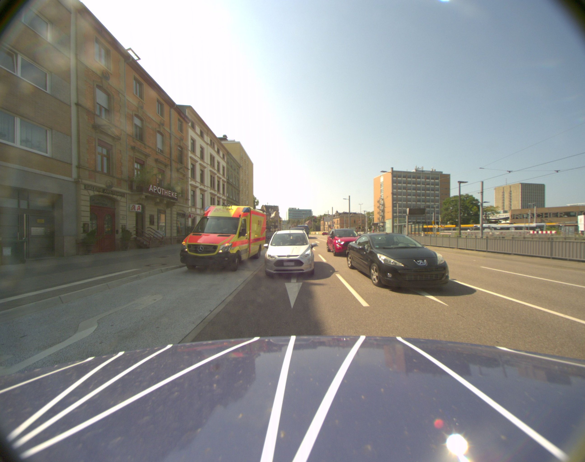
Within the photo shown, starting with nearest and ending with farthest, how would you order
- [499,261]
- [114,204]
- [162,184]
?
[499,261]
[114,204]
[162,184]

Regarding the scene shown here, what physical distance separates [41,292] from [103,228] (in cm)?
1181

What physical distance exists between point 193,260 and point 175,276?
1.13 m

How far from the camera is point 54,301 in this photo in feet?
13.9

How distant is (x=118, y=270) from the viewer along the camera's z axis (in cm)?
801

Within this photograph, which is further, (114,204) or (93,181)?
(114,204)

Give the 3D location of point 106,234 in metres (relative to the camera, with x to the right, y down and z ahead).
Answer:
(-13.79, 0.07, 15.12)

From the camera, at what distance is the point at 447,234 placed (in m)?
37.1

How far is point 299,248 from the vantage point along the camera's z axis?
23.7 feet

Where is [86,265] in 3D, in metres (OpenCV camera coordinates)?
(-9.58, 1.49, 9.48)

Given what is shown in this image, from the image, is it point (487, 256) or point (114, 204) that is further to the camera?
point (114, 204)

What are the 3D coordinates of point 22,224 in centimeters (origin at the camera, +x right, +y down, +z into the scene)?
(-1377, -46, 1043)

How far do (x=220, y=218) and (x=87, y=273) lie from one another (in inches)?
207

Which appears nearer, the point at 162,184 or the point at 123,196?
the point at 123,196

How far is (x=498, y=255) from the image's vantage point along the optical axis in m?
11.1

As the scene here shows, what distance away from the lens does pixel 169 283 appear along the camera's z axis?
6.33 m

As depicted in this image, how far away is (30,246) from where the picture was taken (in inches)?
424

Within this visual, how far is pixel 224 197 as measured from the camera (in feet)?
126

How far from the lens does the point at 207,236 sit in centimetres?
787

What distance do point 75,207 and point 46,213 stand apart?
1.24 meters

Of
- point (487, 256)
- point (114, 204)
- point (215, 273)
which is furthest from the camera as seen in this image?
point (114, 204)

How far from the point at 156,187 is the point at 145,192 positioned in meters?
3.20

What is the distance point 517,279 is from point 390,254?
5.01m
